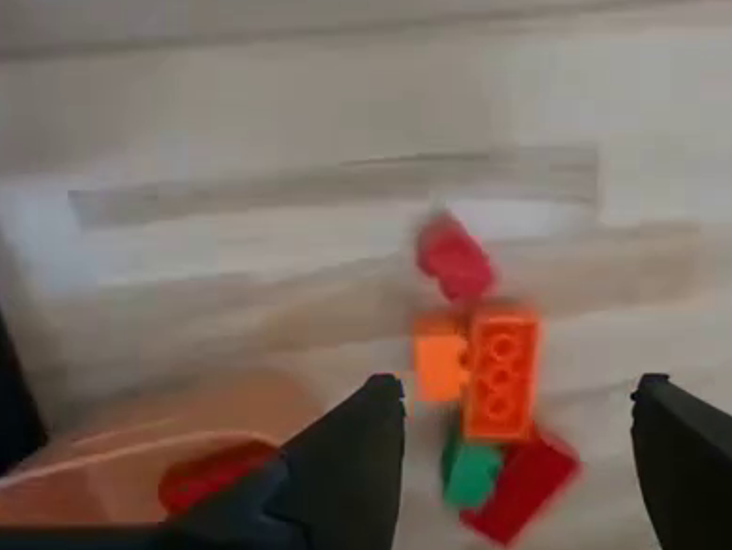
range to the spot at pixel (x=429, y=298) - 30 cm
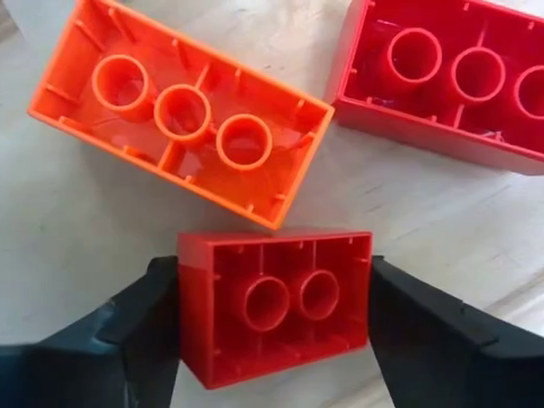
range to the small red block seen at (x=271, y=297) - 8 cm
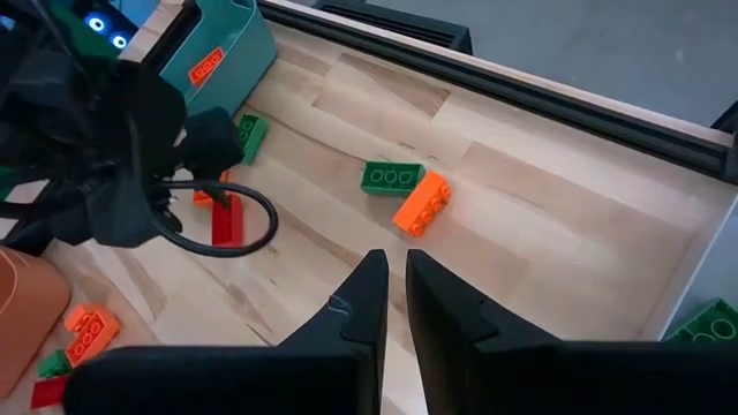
range to the orange block seen at (x=421, y=201) - 37 cm
